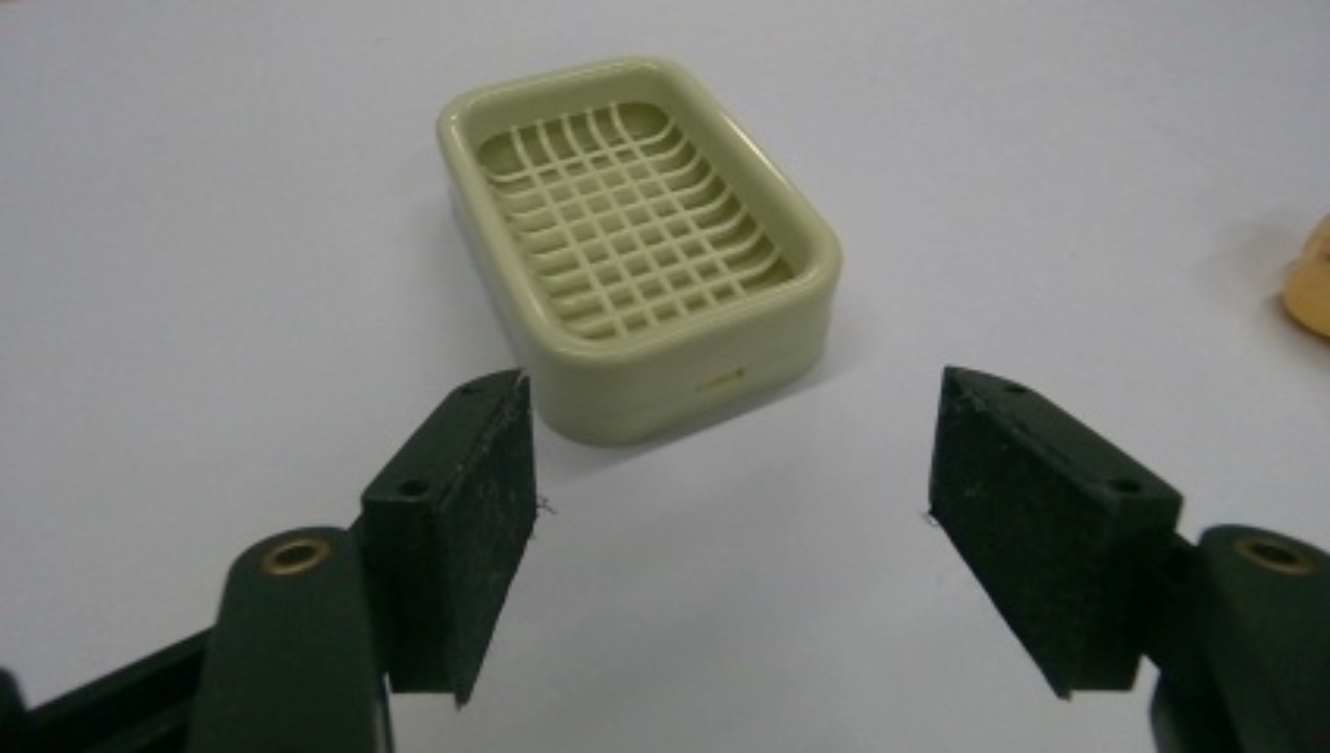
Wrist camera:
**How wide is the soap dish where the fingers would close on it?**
~8.7 cm

